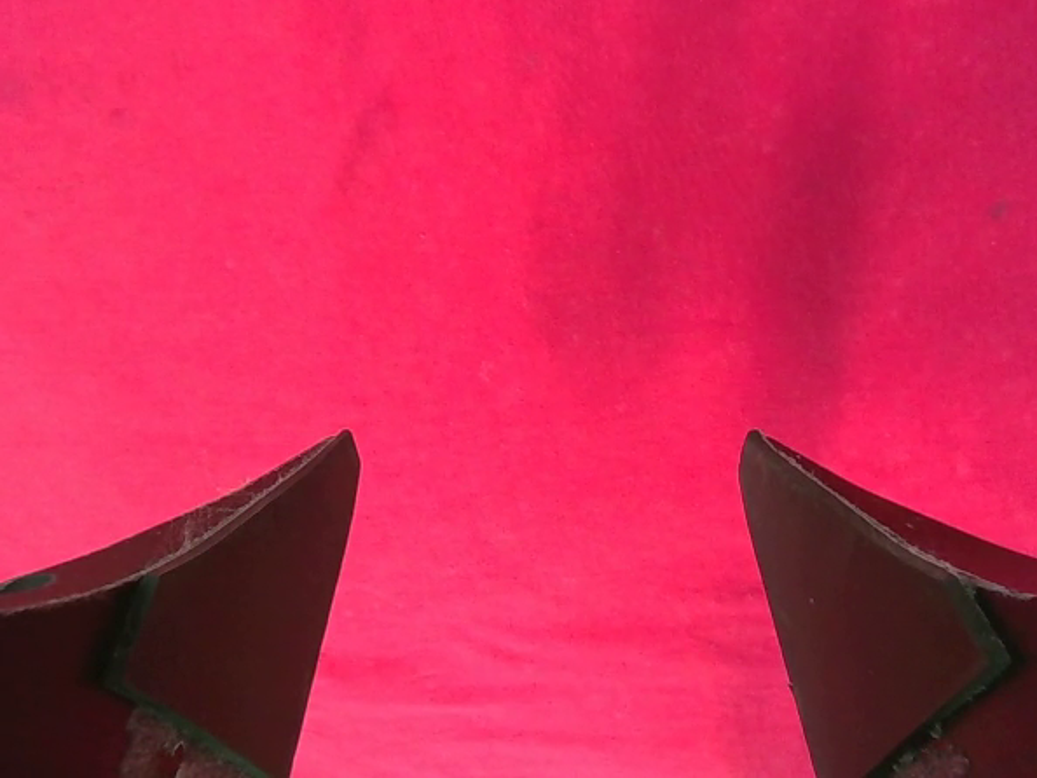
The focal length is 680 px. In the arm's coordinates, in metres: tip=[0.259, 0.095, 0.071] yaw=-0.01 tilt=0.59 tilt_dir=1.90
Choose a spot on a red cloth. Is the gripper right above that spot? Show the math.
Red cloth: pixel (545, 215)
Where the gripper would land: (592, 369)
Offset right in the image ≈ -0.014 m
Offset up in the image ≈ 0.045 m
Image right, in the arm's axes = (cos(yaw), sin(yaw)) = (cos(-0.01), sin(-0.01)) = (1.000, -0.010)
Image up, in the arm's axes = (-sin(yaw), cos(yaw)) = (0.010, 1.000)
Move = offset right × image right + offset up × image up = -0.014 × (1.000, -0.010) + 0.045 × (0.010, 1.000) = (-0.014, 0.045) m
Target = tip + move = (0.259, 0.095) + (-0.014, 0.045) = (0.245, 0.140) m
Distance to move = √((-0.014)² + 0.045²) = 0.047 m
Lined up (within 0.02 m)? 0.047 ≥ 0.02, so no
